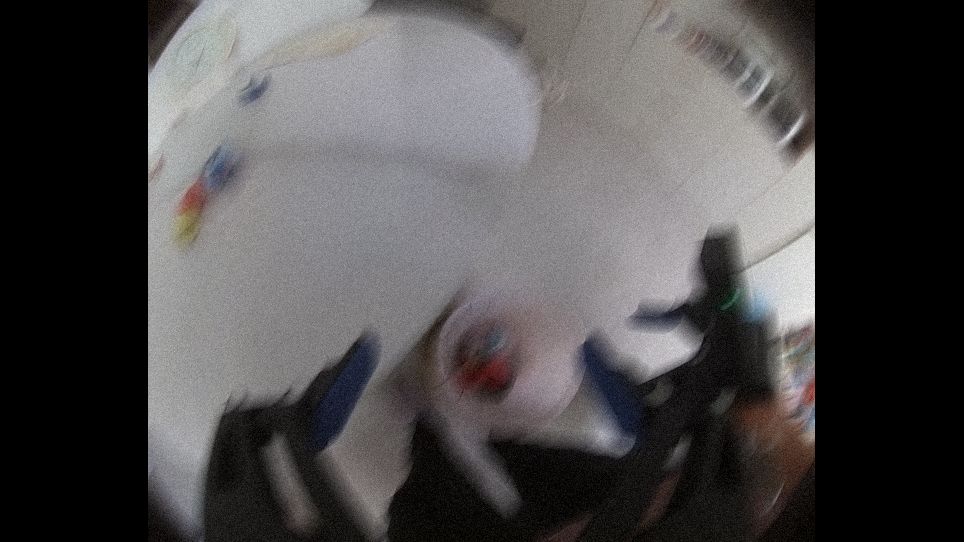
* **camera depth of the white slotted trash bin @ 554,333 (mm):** 471
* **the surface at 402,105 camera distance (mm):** 266
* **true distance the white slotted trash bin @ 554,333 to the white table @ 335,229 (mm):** 416
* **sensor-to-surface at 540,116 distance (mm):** 1409
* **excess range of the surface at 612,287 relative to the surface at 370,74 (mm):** 772
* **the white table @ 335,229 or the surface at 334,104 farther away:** surface at 334,104
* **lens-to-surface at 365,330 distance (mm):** 179
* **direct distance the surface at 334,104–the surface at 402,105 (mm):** 105
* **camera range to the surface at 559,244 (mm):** 1097
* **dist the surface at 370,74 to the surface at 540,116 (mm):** 1439
